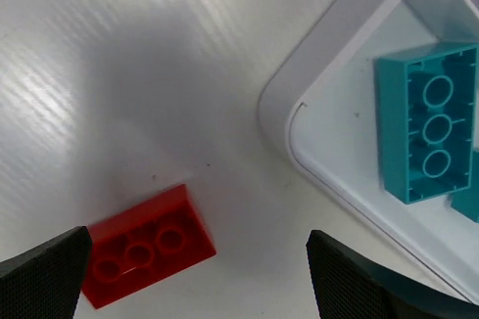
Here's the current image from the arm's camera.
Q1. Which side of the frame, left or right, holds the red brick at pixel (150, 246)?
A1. left

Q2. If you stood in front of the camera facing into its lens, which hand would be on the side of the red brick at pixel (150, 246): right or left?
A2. right

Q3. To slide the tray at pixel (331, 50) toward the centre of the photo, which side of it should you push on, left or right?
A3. right

